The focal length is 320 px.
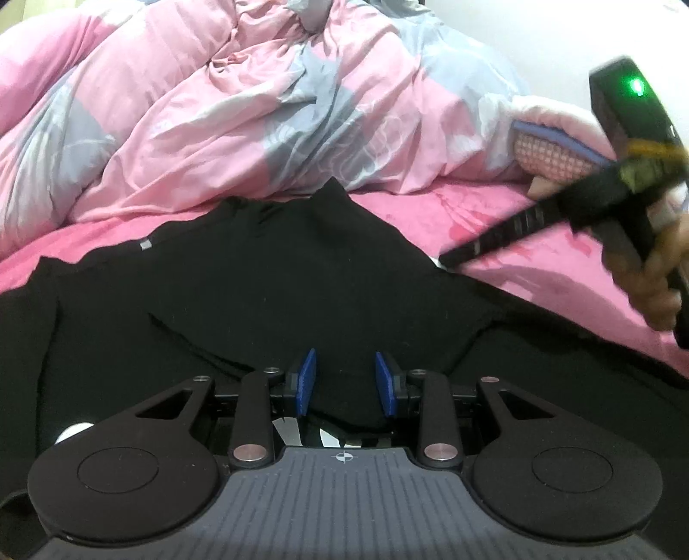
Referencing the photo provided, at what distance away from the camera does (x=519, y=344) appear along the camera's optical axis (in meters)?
0.157

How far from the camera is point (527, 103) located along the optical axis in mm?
352

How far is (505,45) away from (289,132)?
1.344m

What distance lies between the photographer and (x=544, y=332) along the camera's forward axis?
0.534 ft

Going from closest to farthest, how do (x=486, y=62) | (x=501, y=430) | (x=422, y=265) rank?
(x=501, y=430)
(x=422, y=265)
(x=486, y=62)

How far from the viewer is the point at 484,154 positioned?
0.407 meters

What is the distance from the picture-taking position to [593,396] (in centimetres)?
12.2

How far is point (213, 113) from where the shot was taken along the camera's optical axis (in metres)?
0.277

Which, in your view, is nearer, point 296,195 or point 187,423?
point 187,423

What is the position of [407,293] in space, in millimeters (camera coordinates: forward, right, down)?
(189, 37, 6)

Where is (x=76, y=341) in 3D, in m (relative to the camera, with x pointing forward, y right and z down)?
(0.140, -0.160, 0.035)

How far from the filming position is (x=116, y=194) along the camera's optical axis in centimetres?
28.1

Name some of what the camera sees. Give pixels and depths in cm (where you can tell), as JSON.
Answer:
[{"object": "pink bed", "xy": [495, 210]}, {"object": "black garment", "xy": [302, 276], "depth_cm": 20.0}]

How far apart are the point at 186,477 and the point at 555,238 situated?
15.30 inches

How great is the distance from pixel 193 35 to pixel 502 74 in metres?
0.506

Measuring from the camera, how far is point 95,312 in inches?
6.32

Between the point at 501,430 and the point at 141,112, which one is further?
the point at 141,112

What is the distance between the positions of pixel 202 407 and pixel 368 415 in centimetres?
6.9
